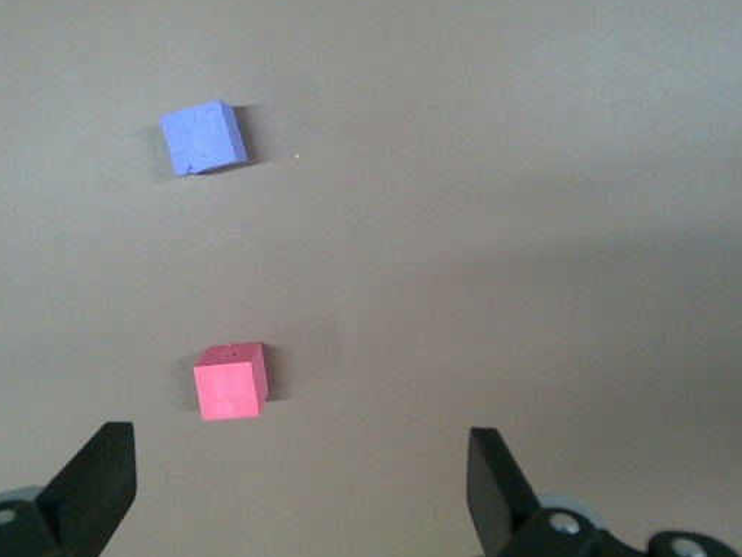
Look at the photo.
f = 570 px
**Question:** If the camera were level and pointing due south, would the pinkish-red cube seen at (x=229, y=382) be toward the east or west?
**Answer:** east

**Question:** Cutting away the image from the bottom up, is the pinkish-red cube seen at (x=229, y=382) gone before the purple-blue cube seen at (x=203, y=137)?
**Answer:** yes

